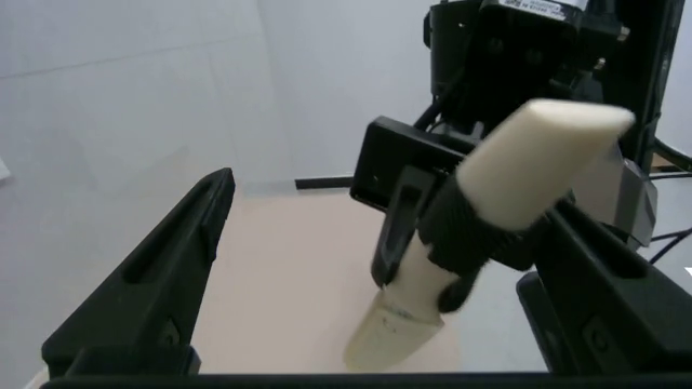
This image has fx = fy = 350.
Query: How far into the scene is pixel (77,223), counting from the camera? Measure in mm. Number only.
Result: 556
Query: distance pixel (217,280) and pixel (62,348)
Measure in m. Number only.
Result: 0.653
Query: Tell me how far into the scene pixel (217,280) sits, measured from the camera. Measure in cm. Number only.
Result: 67.7
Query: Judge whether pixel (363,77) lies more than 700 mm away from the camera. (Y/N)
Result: Y
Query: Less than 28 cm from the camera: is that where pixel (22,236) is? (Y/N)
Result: N
